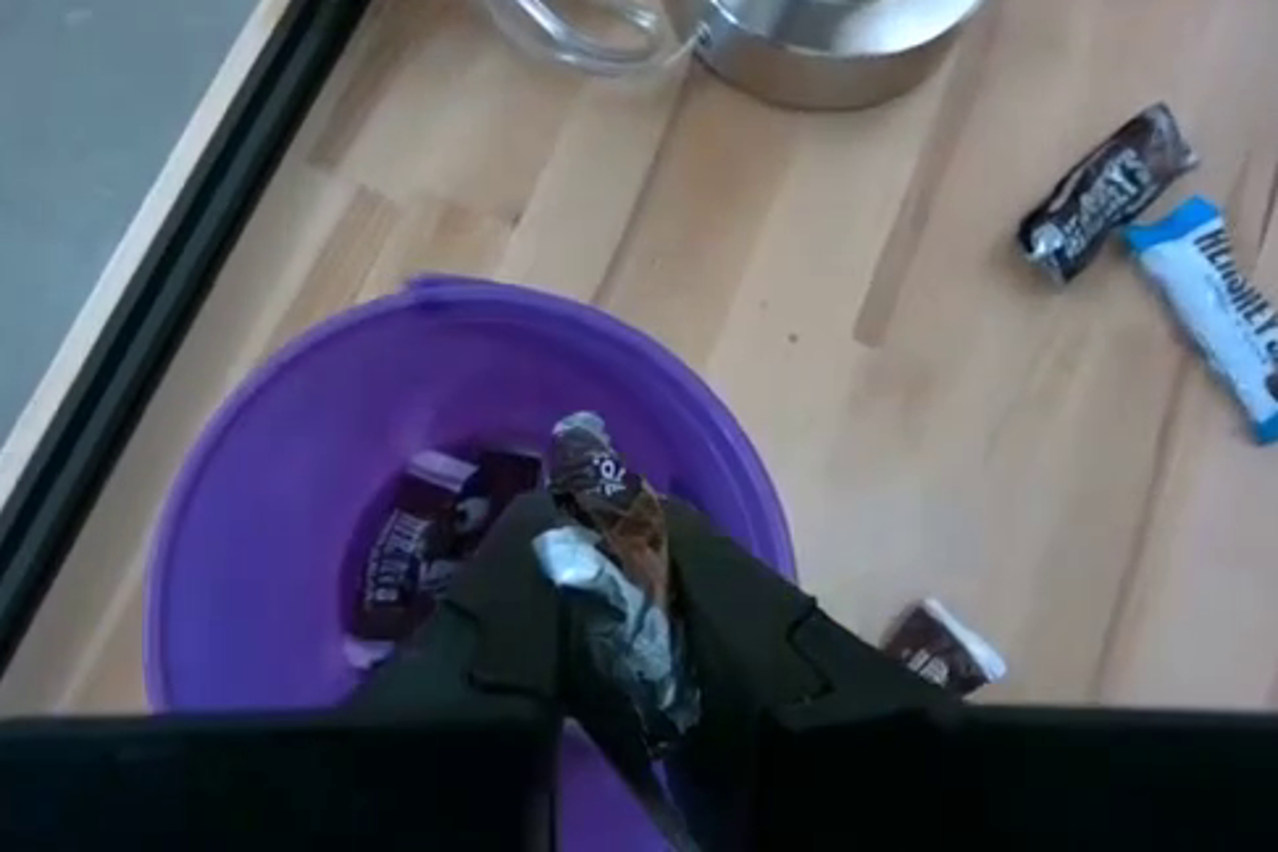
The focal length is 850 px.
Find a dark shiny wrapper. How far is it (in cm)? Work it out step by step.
Location: (1137, 164)
Opposite edges: (1080, 164), (1132, 220)
Size in pixels = √((1132 - 1080)² + (220 - 164)²) = 76 px
Real size ≈ 2.8 cm
Distance from the camera = focal length · real size / size in pixels = 850 · 2.8 / 76 = 31.3 cm
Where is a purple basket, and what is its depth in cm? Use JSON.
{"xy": [453, 364], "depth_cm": 24.0}
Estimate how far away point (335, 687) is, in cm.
28.2
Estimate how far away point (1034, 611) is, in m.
0.296
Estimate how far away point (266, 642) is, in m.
0.241
